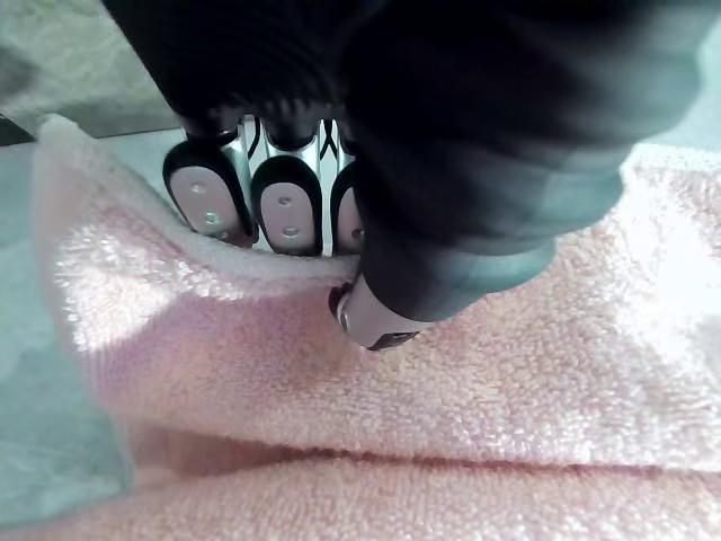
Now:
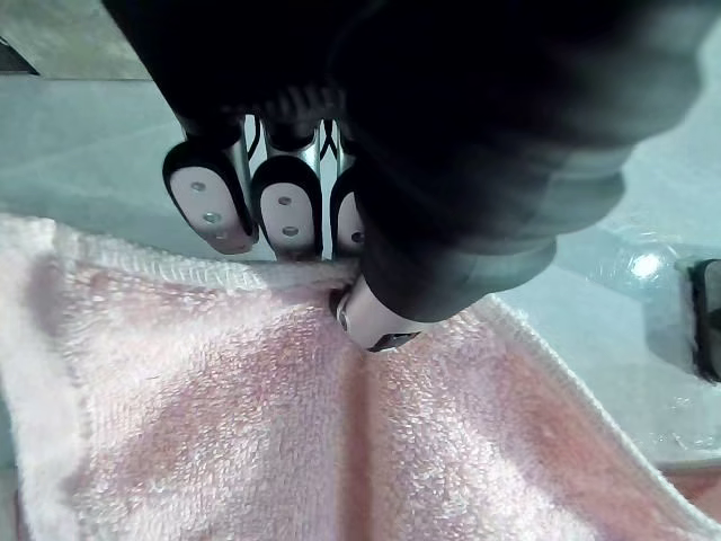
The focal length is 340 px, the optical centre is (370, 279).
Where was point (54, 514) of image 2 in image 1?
out of view
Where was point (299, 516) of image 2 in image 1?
out of view
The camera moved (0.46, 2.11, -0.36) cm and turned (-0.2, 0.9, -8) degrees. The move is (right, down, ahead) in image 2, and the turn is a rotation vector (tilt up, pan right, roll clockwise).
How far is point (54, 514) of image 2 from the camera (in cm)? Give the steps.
Same point in image 1: out of view, so can't triangulate
Depth by eye ~ 11.9 cm
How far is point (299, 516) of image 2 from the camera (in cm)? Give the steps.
Same point in image 1: out of view, so can't triangulate
Depth by eye ~ 11.6 cm
